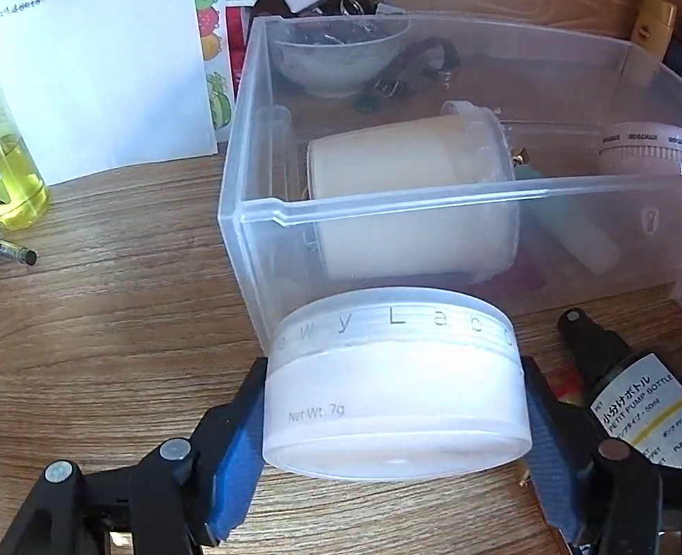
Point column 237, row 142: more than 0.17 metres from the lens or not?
no
